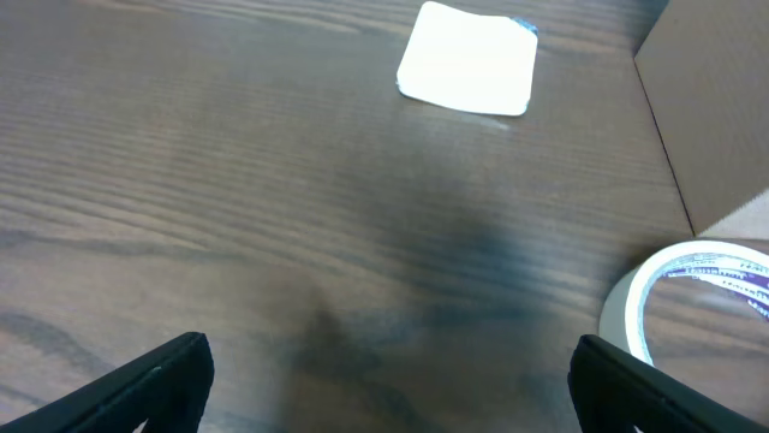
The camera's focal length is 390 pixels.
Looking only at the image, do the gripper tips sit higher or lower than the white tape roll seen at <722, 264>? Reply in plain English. The gripper tips are lower in the image.
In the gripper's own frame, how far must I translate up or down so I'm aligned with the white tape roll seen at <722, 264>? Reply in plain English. The gripper should go 21 mm down.
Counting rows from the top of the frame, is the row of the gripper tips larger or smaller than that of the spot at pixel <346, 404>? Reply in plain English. The row number is smaller for the gripper tips.
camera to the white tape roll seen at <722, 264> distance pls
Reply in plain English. I'd say 170 mm.
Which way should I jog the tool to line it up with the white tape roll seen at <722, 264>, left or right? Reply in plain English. Pretty sure it's right.
